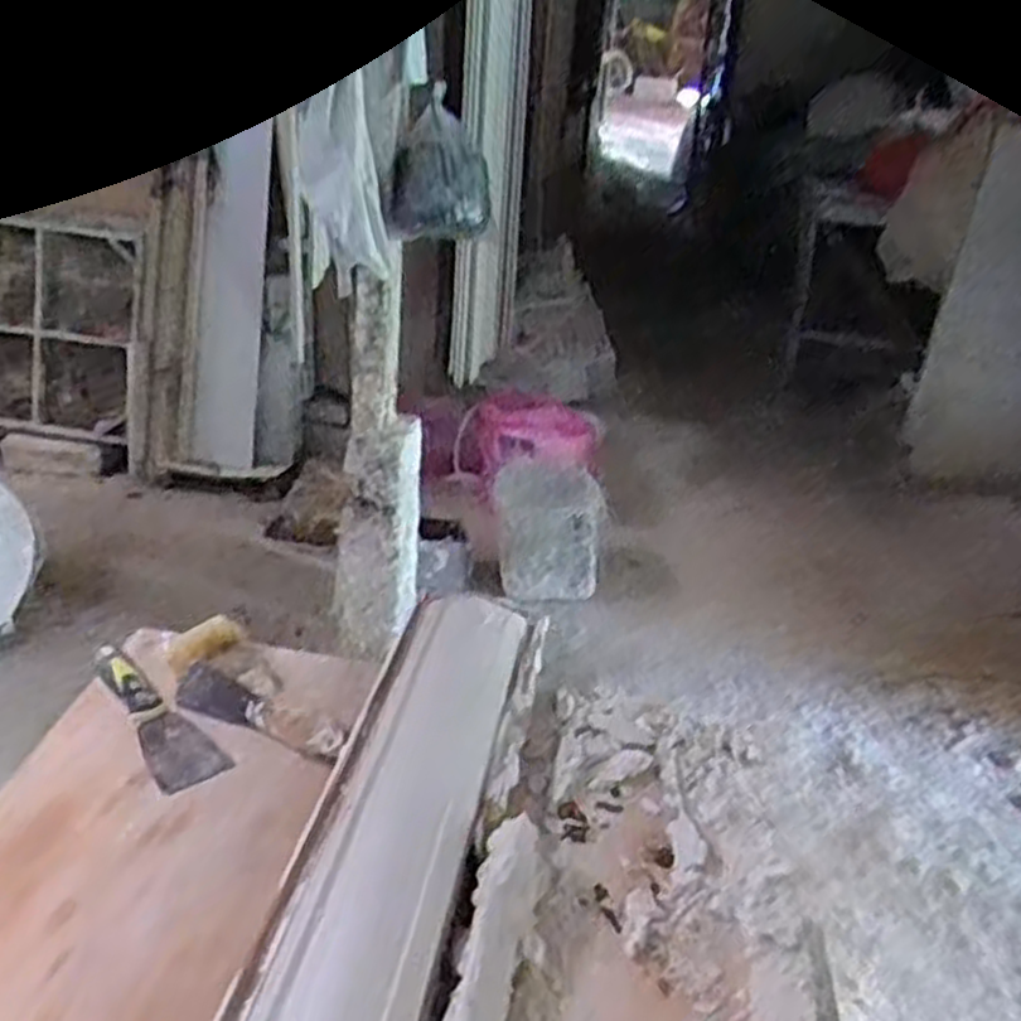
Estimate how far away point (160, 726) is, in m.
0.83
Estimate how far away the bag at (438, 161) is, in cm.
176.4
